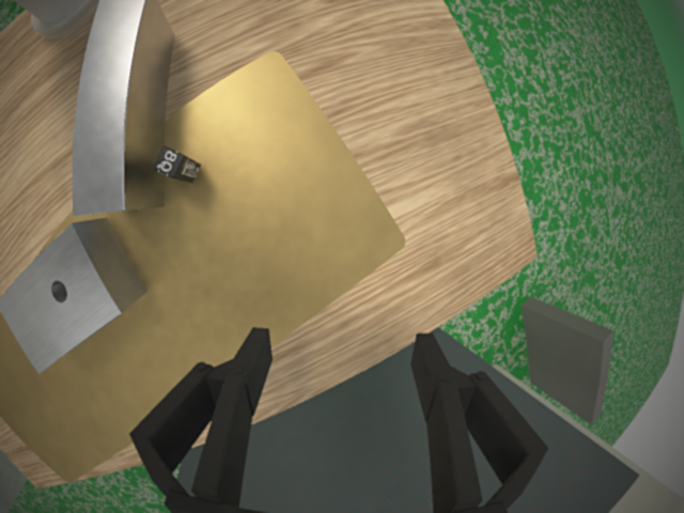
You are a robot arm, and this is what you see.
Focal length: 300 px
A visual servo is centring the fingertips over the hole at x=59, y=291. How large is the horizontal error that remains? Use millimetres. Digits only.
192

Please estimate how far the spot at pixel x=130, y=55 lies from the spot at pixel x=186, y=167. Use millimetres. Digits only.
84

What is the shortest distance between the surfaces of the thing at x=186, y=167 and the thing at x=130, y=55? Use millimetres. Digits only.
10

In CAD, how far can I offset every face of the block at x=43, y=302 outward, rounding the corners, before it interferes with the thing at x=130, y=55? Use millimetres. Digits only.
16

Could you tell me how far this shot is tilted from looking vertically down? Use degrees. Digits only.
18

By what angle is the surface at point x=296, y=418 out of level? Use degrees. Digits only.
90

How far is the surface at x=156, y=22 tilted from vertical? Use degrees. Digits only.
0

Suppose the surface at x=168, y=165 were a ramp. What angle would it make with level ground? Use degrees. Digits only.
0

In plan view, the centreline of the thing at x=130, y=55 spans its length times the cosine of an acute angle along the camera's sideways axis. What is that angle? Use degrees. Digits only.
89

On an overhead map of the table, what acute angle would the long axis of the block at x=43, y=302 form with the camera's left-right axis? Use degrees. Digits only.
27

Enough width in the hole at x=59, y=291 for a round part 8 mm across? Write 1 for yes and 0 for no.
1

